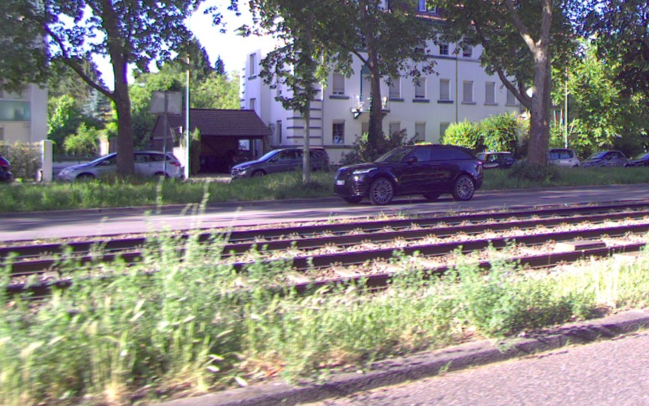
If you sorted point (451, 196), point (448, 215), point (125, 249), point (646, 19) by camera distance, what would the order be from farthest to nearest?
point (646, 19) → point (451, 196) → point (448, 215) → point (125, 249)

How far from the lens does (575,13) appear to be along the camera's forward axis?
121 ft

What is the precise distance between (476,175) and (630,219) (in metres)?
8.13

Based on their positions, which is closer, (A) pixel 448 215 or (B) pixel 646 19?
(A) pixel 448 215

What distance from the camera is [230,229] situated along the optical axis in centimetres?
1115

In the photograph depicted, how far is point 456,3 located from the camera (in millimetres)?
28254

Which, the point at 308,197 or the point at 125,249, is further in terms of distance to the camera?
the point at 308,197

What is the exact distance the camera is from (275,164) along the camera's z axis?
28.0 meters

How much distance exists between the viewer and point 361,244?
32.4 feet

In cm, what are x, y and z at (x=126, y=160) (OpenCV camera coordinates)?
(-695, -151, 2351)

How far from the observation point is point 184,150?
114ft

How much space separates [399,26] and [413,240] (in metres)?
16.4

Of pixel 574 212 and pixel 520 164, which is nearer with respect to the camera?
pixel 574 212

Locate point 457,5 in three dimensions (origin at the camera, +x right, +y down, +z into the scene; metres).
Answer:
(6.15, -8.80, 28.32)

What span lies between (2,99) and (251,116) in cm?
1443

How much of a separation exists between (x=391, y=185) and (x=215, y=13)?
32.1 ft

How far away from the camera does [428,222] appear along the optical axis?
12.6 metres

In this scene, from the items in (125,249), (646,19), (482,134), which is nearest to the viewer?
(125,249)

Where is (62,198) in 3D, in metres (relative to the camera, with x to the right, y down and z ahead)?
(-6.85, -0.17, 17.77)

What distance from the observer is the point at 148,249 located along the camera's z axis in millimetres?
9127

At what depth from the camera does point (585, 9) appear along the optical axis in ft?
119

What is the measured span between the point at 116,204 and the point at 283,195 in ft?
15.4

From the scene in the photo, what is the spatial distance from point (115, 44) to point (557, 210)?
15.3 meters
